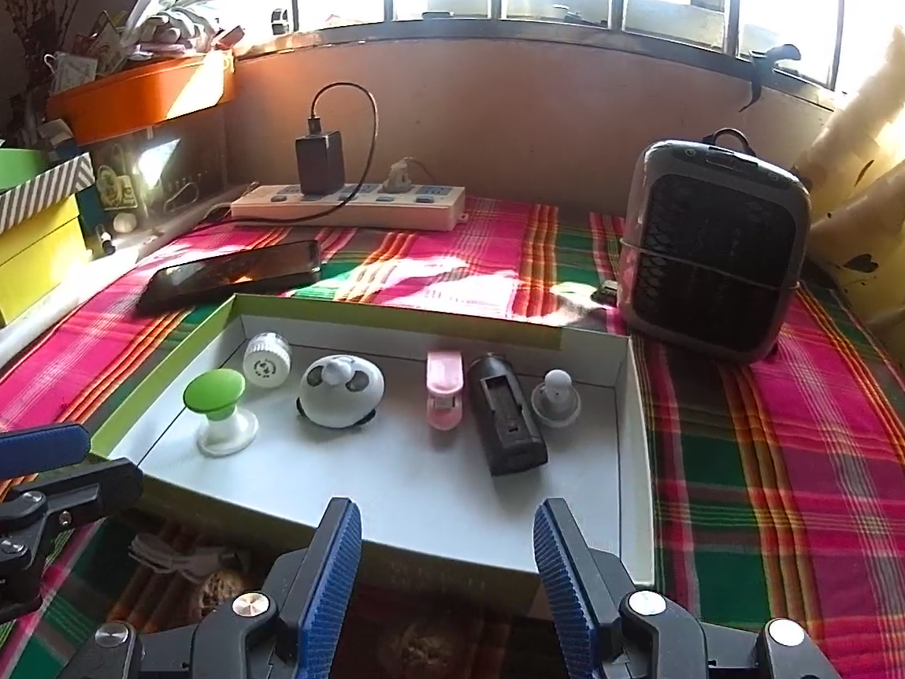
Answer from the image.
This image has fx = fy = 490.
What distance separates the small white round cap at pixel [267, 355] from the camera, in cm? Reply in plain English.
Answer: The distance between the lens and the small white round cap at pixel [267, 355] is 25.4 centimetres.
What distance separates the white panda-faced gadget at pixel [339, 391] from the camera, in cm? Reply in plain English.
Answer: The distance between the lens and the white panda-faced gadget at pixel [339, 391] is 24.2 centimetres.
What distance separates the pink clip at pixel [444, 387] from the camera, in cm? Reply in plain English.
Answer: The distance between the lens and the pink clip at pixel [444, 387] is 22.9 centimetres.
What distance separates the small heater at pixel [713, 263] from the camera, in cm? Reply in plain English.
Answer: The distance between the lens and the small heater at pixel [713, 263] is 25.1 centimetres.
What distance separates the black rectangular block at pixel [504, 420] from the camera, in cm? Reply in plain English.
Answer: The distance between the lens and the black rectangular block at pixel [504, 420] is 21.8 centimetres.
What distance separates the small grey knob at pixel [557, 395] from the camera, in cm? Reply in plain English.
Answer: The distance between the lens and the small grey knob at pixel [557, 395] is 22.9 centimetres.
